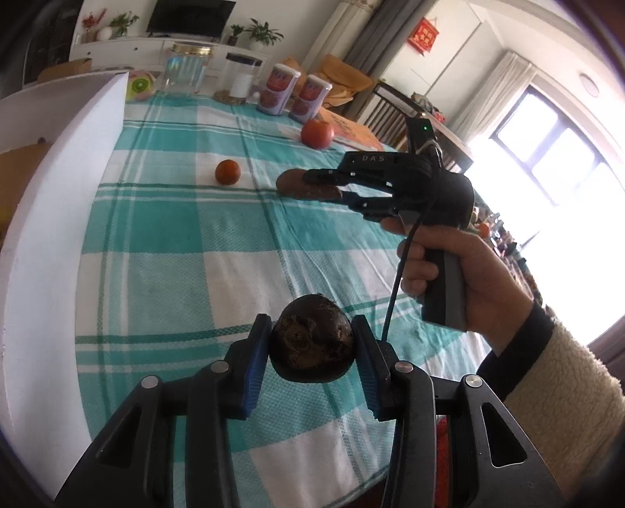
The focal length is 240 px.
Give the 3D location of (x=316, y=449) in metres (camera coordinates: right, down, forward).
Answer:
(0.006, 0.153, 0.150)

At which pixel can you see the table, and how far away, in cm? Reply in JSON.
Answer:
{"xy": [168, 235], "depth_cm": 20.5}

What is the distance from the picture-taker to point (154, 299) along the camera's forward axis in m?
0.17

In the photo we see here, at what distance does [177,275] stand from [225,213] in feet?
0.31

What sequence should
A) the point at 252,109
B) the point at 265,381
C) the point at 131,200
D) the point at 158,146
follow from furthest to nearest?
1. the point at 252,109
2. the point at 158,146
3. the point at 131,200
4. the point at 265,381

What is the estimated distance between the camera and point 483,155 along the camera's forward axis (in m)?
2.43

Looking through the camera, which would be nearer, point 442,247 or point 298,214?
point 442,247

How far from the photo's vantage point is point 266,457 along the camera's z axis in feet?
0.43

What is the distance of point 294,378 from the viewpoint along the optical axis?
10.3 cm

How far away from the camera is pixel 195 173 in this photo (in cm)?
26.9

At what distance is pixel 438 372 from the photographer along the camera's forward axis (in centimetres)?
25.8

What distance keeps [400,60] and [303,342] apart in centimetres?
283.7

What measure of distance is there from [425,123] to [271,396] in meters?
0.30

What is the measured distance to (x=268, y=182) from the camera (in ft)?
1.06

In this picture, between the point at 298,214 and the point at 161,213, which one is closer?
the point at 161,213

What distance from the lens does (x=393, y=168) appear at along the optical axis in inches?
7.43

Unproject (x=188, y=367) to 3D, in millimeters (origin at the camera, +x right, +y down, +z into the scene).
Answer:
(-90, 81, 150)

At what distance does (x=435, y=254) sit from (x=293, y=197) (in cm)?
19.1
